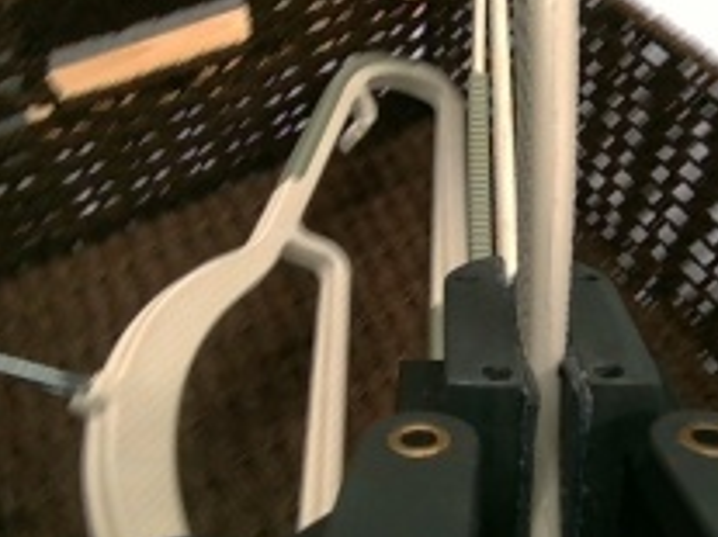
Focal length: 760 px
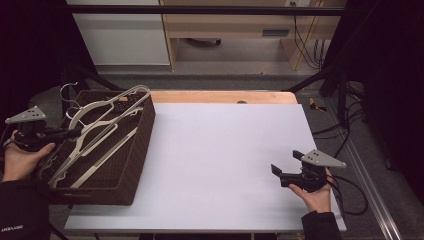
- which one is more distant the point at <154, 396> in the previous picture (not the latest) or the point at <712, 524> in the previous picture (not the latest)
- The point at <154, 396> in the previous picture (not the latest).
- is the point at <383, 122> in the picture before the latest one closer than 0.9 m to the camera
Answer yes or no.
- Yes.
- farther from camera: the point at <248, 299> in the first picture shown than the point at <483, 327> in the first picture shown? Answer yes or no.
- Yes.
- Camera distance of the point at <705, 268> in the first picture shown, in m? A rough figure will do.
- About 0.27 m.
